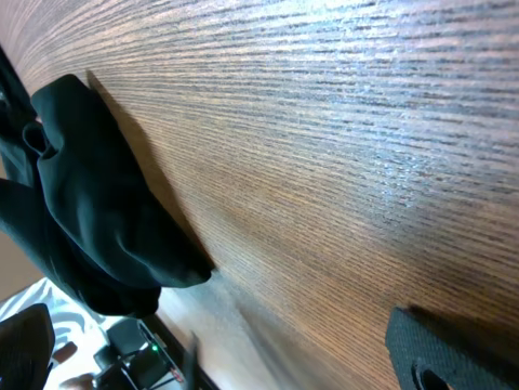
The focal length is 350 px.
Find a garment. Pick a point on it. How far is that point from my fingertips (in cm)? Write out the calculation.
Where the fingertips would meet: at (227, 323), depth ~ 9.5 cm
Garment: at (74, 205), depth ~ 20.2 cm
Forward = object depth - fingertip depth = 20.2 - 9.5 = 10.7 cm
Right of the fingertips ~ -8.9 cm
Down from the fingertips ~ -2.8 cm
Distance = sqrt(forward**2 + right**2 + down**2) = sqrt(10.7**2 + (-8.9)**2 + (-2.8)**2) = 14.2 cm
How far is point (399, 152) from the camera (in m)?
0.071
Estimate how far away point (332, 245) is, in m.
0.106
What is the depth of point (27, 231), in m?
0.227
